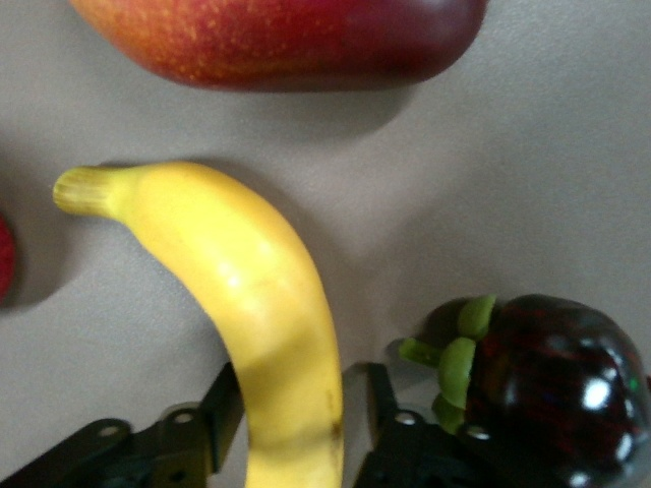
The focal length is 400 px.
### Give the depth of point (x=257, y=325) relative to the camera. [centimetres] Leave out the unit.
11.6

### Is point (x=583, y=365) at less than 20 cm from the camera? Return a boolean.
True

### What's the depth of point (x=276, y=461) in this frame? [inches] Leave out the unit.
4.9

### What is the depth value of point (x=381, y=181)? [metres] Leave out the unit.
0.146

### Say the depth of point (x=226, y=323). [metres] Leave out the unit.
0.119

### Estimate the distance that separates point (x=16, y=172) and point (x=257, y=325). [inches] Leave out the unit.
4.6

